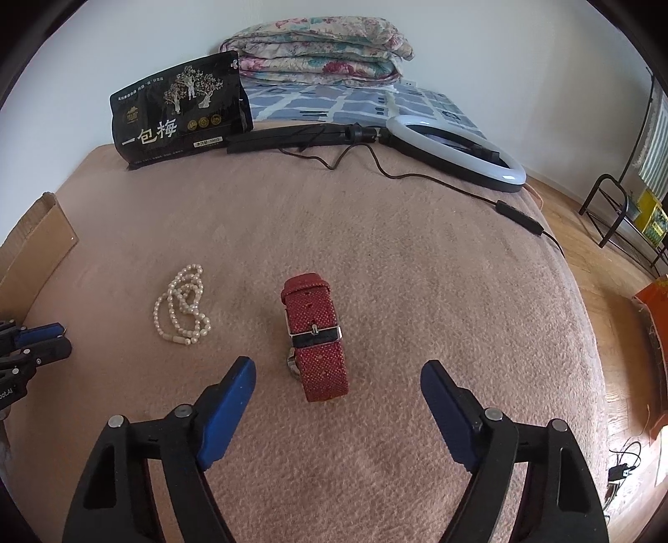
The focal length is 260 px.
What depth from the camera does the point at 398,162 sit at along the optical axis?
0.30 meters

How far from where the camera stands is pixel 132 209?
224 millimetres

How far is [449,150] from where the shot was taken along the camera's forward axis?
10.80 inches

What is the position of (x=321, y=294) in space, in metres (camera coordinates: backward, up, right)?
(-0.105, -0.002, -0.006)

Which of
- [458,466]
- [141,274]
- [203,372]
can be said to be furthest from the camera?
[141,274]

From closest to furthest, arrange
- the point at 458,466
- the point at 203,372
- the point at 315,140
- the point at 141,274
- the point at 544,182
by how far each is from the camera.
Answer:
the point at 458,466 < the point at 203,372 < the point at 141,274 < the point at 315,140 < the point at 544,182

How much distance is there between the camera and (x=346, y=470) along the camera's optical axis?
0.345 feet

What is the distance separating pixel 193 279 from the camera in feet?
0.54

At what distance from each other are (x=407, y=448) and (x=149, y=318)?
18.4 cm

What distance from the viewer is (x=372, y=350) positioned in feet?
0.48

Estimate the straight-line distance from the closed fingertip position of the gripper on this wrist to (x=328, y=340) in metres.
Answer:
0.04

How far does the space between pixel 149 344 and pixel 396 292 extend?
0.17 m

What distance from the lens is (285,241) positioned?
195 millimetres

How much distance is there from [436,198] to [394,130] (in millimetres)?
154

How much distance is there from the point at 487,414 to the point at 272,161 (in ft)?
1.05

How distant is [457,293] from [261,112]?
56.5 centimetres

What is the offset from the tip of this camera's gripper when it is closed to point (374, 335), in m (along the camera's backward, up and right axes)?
(-0.022, 0.009, 0.022)

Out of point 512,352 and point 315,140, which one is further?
point 315,140

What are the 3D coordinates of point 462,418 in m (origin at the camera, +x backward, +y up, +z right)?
(-0.069, -0.042, 0.041)

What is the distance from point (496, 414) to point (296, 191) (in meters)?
0.24

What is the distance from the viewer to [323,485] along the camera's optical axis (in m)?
0.10

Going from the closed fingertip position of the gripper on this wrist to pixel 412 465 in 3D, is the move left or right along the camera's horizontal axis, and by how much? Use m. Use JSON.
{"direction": "right", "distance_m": 0.039}

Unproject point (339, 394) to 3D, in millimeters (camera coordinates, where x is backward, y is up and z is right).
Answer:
(-104, -45, 1)

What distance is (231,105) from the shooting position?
26.5 cm

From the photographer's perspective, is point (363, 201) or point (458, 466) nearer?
point (458, 466)

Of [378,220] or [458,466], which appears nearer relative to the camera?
[458,466]

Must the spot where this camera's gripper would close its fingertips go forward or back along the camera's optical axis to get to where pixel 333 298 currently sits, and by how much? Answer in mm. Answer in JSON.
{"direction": "forward", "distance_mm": 37}
